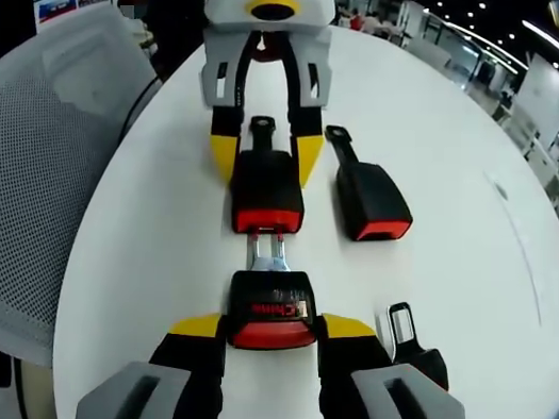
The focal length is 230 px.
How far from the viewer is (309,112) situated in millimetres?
162

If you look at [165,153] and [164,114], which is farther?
[164,114]

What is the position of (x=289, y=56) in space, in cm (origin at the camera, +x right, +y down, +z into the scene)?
(0.9, -11.7, 14.5)

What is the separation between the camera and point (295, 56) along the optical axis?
0.141 meters

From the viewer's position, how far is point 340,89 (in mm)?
359

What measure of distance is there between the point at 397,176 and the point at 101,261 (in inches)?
12.10

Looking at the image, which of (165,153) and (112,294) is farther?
(165,153)

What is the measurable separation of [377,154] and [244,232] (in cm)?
19.0

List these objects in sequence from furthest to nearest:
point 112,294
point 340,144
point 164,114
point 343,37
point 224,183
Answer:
point 343,37, point 164,114, point 340,144, point 224,183, point 112,294

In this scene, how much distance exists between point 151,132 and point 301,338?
26.7 cm

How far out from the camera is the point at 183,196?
0.607 feet

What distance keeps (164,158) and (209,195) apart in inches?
2.90

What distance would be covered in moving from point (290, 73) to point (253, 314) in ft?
0.551

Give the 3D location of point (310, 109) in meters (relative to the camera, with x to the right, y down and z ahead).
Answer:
(0.025, -0.077, 0.161)

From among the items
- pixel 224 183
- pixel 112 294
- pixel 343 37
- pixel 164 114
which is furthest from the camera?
pixel 343 37

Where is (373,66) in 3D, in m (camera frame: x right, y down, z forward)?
(0.283, -0.417, 0.527)

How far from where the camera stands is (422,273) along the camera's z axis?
16.7 centimetres

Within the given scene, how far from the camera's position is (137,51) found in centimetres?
24.8

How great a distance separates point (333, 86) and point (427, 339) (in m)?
0.405

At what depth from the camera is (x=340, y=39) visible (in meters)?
0.737

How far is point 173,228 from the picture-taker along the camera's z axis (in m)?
0.166

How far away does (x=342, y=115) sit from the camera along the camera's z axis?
29.9 cm

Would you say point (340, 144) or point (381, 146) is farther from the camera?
point (381, 146)
